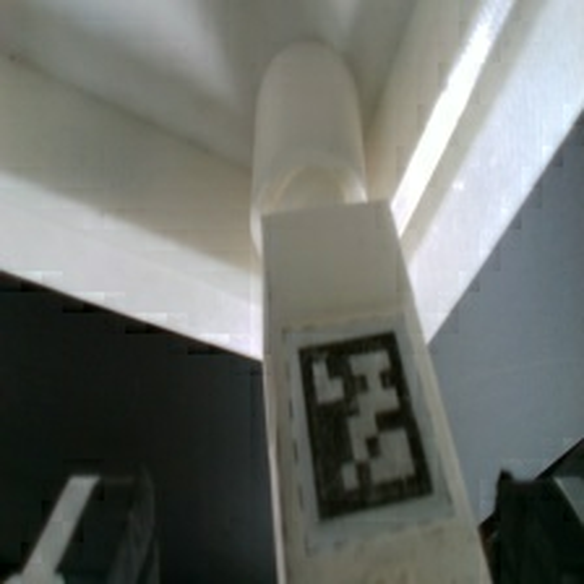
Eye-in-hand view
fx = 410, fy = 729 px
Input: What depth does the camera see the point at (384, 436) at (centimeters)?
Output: About 7.2 cm.
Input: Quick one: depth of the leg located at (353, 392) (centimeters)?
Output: About 7.6 cm.
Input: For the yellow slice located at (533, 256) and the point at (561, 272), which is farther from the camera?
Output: Yellow slice not visible.
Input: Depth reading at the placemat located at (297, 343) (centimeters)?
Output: No placemat in view.
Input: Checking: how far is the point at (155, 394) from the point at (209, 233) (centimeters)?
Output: About 11.1 cm.
